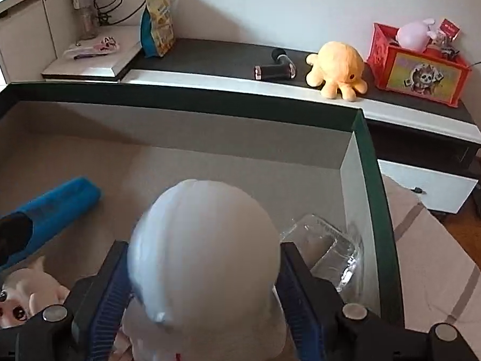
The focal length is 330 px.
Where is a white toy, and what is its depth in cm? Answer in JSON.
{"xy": [203, 317], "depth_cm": 8.0}
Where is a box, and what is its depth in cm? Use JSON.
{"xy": [429, 75], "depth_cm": 81.8}
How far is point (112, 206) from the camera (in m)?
0.210
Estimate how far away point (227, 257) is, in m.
0.084
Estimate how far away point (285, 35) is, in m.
1.076
